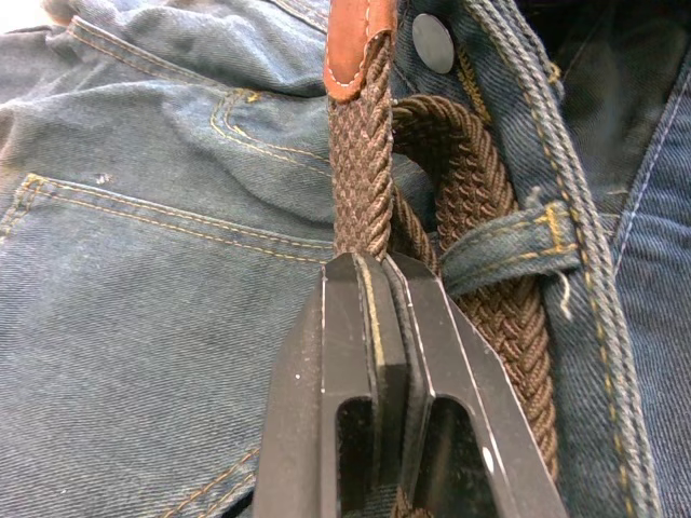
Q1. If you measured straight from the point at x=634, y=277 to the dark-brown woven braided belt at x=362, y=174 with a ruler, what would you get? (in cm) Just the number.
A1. 8.1

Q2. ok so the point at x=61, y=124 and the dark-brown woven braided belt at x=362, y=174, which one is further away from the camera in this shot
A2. point at x=61, y=124

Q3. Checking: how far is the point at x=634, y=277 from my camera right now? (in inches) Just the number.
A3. 4.5

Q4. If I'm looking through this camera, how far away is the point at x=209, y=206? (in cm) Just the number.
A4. 18.0

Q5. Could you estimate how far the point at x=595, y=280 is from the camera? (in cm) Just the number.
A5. 8.6

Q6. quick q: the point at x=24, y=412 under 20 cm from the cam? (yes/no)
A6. Yes.

